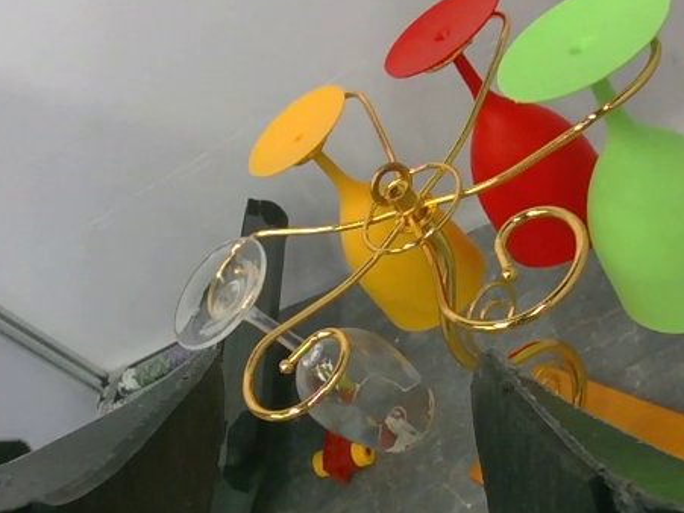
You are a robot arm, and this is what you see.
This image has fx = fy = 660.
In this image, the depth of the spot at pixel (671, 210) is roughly 31 cm.
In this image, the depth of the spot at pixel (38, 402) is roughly 104 cm.
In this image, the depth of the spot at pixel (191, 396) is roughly 12 cm.
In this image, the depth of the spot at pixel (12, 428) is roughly 99 cm.
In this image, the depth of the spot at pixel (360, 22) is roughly 64 cm.
